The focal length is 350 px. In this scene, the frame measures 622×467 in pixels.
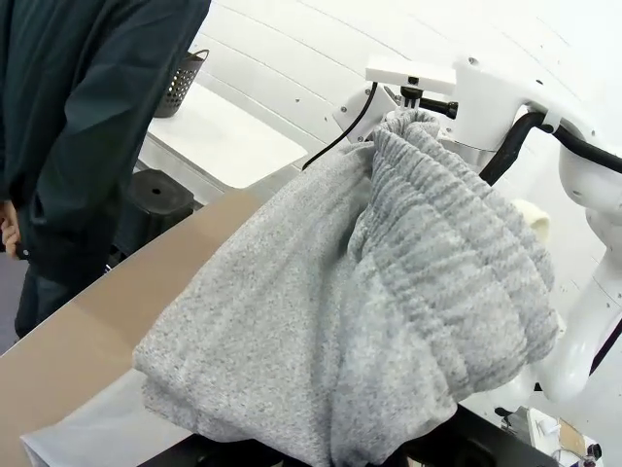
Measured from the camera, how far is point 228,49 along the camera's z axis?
1.555 meters

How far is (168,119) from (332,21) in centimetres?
94.1

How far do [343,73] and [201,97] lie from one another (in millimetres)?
670

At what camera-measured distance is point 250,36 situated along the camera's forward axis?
151.1cm

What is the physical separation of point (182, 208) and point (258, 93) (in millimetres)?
784

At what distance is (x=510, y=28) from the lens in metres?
1.196

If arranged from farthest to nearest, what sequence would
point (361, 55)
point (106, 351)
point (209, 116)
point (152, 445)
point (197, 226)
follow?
point (361, 55)
point (209, 116)
point (197, 226)
point (106, 351)
point (152, 445)

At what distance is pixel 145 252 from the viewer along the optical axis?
55.6 centimetres

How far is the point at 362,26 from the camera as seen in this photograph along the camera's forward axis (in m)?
1.394

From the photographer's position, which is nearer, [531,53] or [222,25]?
[531,53]

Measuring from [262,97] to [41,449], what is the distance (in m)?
1.650

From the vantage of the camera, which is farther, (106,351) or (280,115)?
(280,115)

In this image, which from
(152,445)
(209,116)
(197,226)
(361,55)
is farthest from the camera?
(361,55)

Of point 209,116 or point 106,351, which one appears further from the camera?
point 209,116

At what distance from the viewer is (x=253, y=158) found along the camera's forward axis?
1040mm

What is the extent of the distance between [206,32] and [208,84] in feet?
0.931

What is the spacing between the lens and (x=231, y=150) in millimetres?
1013

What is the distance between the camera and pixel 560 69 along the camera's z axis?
1189 millimetres

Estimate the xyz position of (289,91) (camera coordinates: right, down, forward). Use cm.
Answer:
(-10.0, -70.1, 158.4)

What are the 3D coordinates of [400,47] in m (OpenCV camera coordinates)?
(0.412, -0.866, 1.395)

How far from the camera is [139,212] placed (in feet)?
3.470

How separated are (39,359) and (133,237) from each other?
33.07 inches

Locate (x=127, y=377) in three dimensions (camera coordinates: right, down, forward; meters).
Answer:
(-0.232, 0.178, 0.382)
